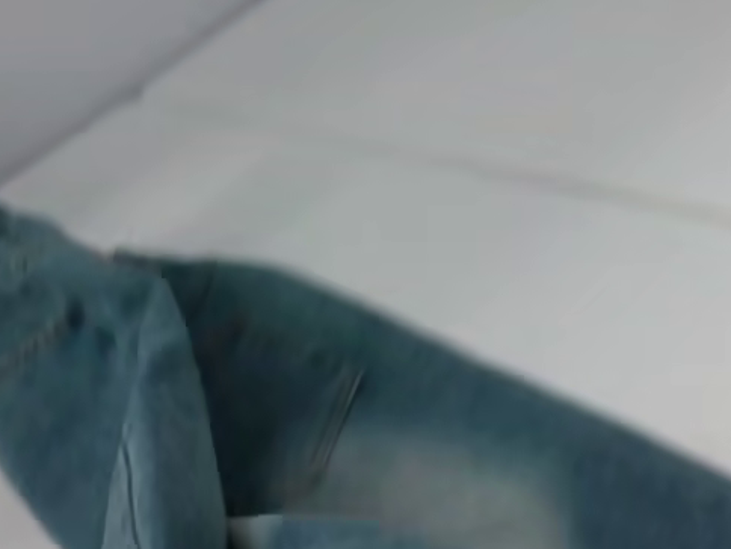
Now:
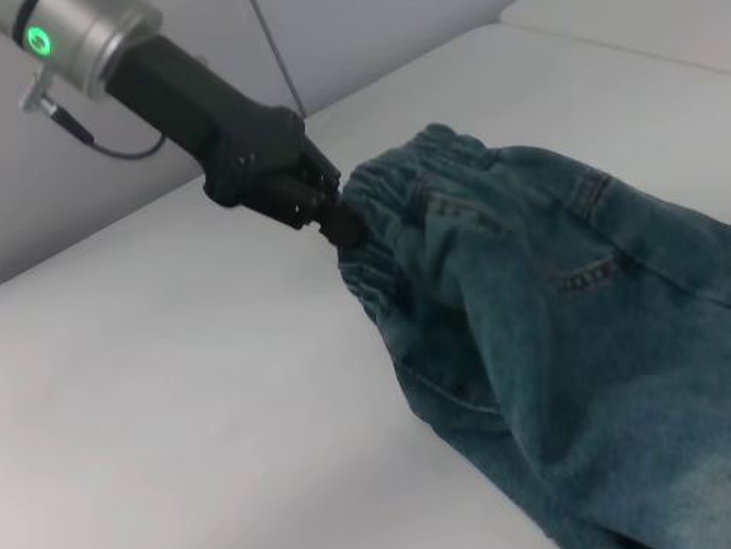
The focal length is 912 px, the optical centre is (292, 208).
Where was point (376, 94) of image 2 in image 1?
[41, 174]
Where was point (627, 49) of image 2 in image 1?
[240, 118]
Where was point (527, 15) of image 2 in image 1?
[168, 92]
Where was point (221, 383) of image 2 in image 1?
out of view
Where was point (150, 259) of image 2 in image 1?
out of view
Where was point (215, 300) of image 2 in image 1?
out of view
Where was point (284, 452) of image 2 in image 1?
out of view
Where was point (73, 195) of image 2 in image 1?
out of view
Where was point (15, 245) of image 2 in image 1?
out of view
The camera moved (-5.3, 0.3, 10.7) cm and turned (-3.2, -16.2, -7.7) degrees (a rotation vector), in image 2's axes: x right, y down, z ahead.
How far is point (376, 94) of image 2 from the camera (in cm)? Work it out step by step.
Same point in image 1: (41, 174)
Lens distortion: small
Without the rotation = (41, 174) rotated by (3.2, 16.2, 7.7) degrees = (314, 109)
Disparity in x = 314 - 376 = -62 px
Pixels from centre = 314 - 292 = 22 px
Depth = (focal length × move right - pixels from centre × move ahead) / disparity = (912 × (-5.3) - 22 × 10.7) / (-62) = (-4833.6 - 235.4) / (-62) = -5069 / (-62) = 81.8 cm
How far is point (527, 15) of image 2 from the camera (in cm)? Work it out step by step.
Same point in image 1: (168, 92)
Lens distortion: small
Without the rotation = (168, 92) rotated by (3.2, 16.2, 7.7) degrees = (447, 41)
Disparity in x = 447 - 527 = -80 px
Pixels from centre = 447 - 292 = 155 px
Depth = (focal length × move right - pixels from centre × move ahead) / disparity = (912 × (-5.3) - 155 × 10.7) / (-80) = (-4833.6 - 1658.5) / (-80) = -6492.1 / (-80) = 81.2 cm
